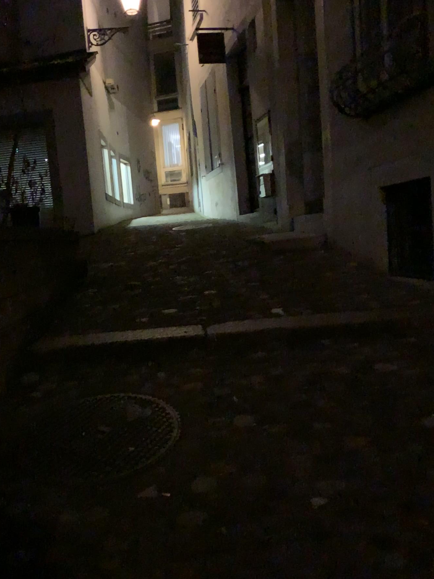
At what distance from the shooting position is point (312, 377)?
2705 millimetres

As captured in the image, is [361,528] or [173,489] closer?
[361,528]

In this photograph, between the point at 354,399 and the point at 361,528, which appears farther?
the point at 354,399

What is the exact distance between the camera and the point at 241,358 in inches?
116

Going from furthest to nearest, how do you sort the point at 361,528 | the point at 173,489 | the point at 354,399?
the point at 354,399 > the point at 173,489 > the point at 361,528

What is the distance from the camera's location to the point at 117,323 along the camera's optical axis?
136 inches

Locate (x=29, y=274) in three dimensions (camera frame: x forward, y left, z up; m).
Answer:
(3.17, 1.16, 0.09)

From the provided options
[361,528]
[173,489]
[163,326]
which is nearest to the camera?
[361,528]

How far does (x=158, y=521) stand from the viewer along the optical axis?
173 cm

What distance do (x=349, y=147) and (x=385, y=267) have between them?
1.14 m

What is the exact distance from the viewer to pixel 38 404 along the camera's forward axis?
2526mm

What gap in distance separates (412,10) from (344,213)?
1873 mm

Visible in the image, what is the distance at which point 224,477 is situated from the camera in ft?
6.36

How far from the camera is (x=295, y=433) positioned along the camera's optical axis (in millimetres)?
2220

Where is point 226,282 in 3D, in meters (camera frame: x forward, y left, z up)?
(4.35, -0.08, 0.06)

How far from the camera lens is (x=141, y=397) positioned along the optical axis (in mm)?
2575

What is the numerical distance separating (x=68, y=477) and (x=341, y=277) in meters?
2.94

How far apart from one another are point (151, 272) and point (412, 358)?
253 centimetres

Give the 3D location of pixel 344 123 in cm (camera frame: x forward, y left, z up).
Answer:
(470, -116, 152)

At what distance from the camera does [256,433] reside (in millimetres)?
2221

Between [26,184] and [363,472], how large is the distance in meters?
3.65

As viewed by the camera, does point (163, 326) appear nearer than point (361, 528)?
No

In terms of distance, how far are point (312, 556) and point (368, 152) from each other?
3.57 m
